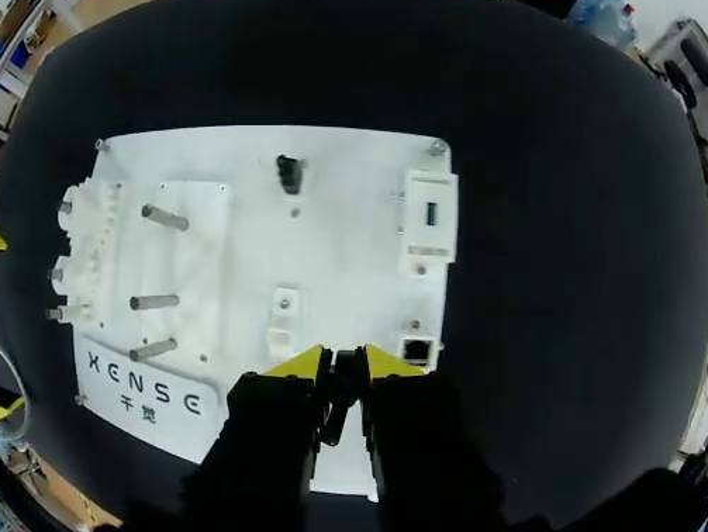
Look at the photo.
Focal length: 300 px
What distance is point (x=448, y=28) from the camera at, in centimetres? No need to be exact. 19 cm.
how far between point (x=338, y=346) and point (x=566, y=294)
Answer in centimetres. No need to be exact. 17 cm.
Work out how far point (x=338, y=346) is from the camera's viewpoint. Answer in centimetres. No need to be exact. 17 cm.
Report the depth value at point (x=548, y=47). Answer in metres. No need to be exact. 0.18 m.
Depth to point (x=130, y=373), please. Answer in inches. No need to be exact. 7 in.
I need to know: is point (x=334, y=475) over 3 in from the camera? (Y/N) Y.
